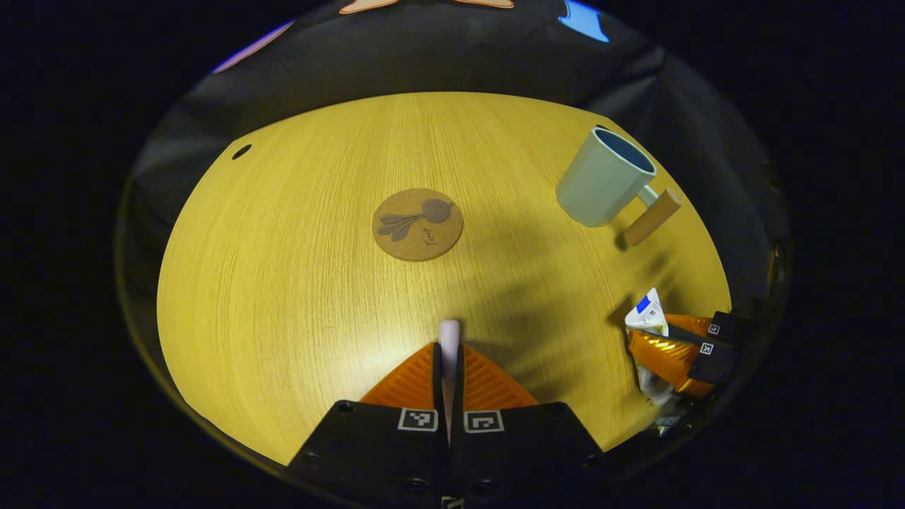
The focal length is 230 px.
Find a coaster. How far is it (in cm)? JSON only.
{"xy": [417, 224], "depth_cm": 20.9}
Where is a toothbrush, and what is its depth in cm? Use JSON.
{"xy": [450, 338], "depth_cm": 14.2}
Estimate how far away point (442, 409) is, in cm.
7.7
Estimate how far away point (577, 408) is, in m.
0.14
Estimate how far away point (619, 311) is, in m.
0.18
